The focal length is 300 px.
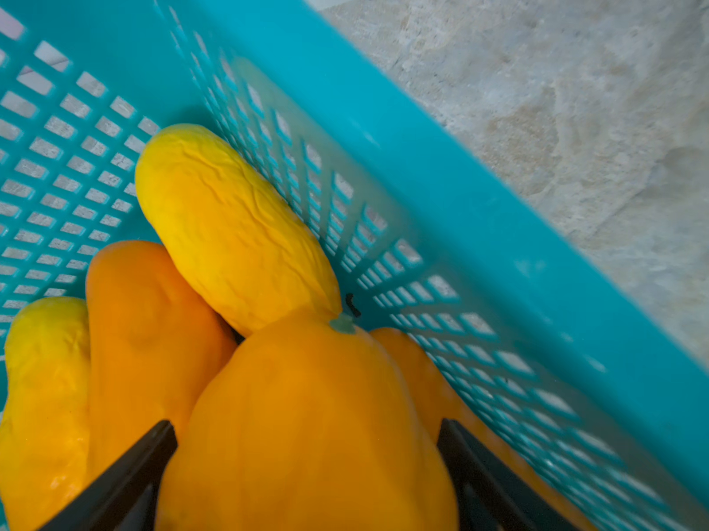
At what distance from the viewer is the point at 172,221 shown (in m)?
0.113

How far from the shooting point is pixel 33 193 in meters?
0.115

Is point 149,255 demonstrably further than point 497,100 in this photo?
No

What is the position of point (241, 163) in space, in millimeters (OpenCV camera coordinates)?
(-49, -41, 121)

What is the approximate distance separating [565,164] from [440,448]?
13.3 cm

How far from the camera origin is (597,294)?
59mm

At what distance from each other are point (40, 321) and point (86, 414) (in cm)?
5.0

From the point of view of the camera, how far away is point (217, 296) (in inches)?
4.42

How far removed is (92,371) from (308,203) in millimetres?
109

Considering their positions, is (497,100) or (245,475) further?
(497,100)

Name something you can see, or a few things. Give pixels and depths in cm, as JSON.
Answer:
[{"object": "orange mango", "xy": [301, 390], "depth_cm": 7.0}]

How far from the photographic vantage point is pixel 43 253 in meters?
0.132

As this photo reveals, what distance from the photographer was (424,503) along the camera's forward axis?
0.066 m

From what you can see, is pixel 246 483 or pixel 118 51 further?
pixel 118 51

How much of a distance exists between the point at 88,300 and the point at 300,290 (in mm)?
96

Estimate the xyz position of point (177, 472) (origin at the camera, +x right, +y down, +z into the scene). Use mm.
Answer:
(-40, 44, 62)

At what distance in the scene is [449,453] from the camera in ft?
0.298

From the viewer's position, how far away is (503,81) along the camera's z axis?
0.155m
